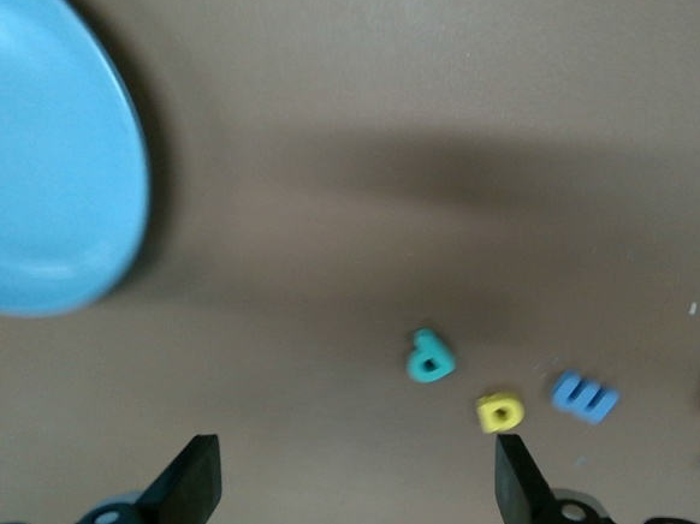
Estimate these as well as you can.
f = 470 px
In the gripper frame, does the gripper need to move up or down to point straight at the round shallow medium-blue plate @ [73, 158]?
up
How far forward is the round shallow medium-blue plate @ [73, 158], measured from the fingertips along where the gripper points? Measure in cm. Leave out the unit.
10.0
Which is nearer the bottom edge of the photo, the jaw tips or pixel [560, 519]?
pixel [560, 519]
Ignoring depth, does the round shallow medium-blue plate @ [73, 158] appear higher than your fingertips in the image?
yes
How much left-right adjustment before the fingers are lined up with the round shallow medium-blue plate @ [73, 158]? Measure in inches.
6.4 left
